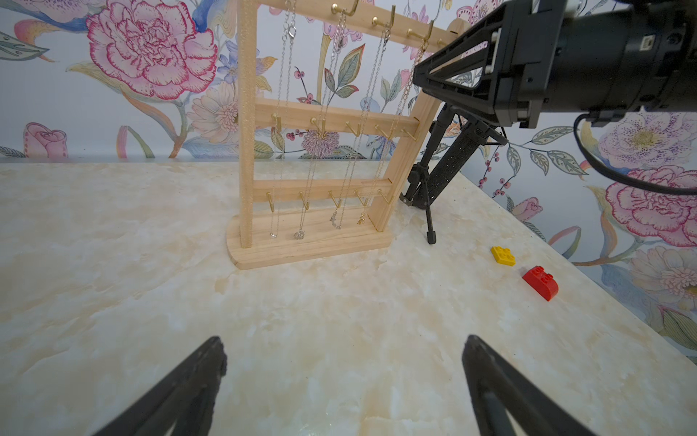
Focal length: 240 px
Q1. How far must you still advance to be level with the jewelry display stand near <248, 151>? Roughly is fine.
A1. 17 cm ahead.

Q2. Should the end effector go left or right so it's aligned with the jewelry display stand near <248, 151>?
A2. Confirmed: left.

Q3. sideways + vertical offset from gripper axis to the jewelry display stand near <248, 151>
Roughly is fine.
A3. It's 9 cm left and 3 cm up.

